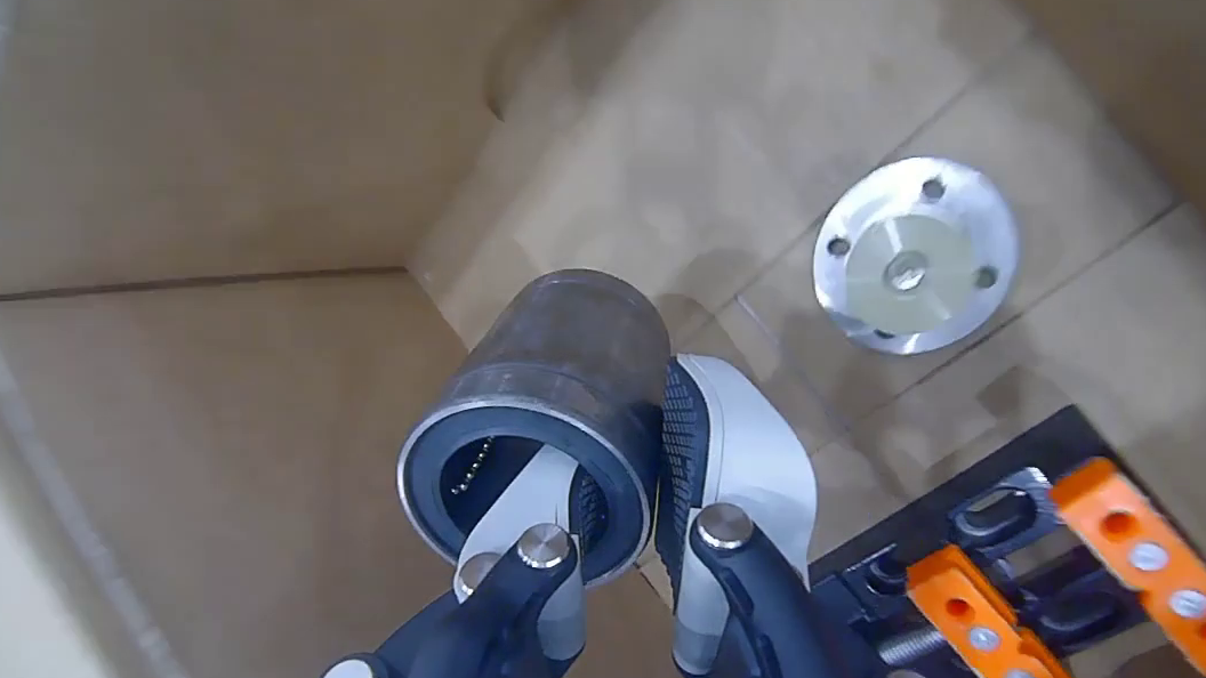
I'm about to grab the silver round flange located at 918,247. How wide is it?
(A) 0.061 meters
(B) 0.119 meters
(A)
What's the z-distance of the silver round flange located at 918,247 from the camera?
(A) 0.260 meters
(B) 0.167 meters
(B)
